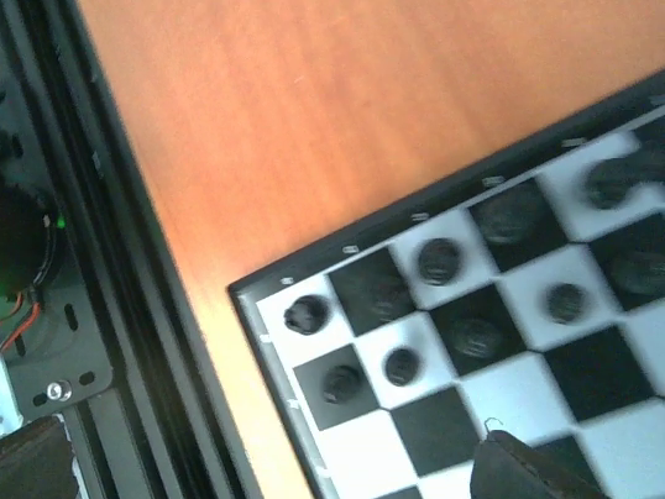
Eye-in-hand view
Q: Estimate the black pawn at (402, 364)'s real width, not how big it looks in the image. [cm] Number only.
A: 1.4
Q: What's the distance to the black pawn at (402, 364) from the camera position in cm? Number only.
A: 20.1
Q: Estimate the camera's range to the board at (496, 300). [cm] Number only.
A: 19.2
